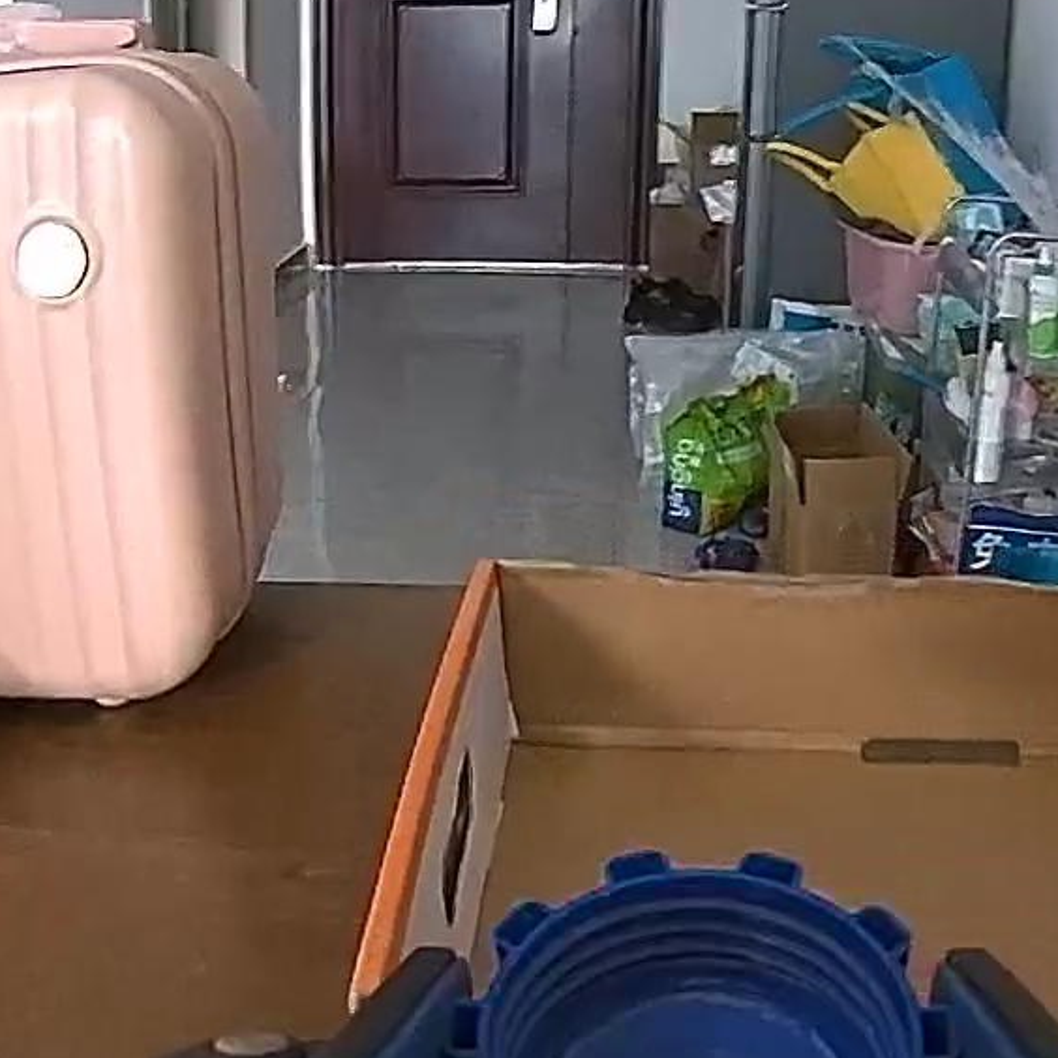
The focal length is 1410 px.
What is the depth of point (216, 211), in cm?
45.4
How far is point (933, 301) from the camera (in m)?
2.351
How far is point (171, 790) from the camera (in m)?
0.457
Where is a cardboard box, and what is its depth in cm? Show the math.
Position in the image: (833, 466)
Endpoints: (769, 488), (904, 493)
Size in pixels = sqrt((904 - 769)^2 + (493 - 488)^2) = 135 px
Real size ≈ 23.2 cm
Depth = focal length * real size / size in pixels = 1410 * 23.2 / 135 = 242.3 cm
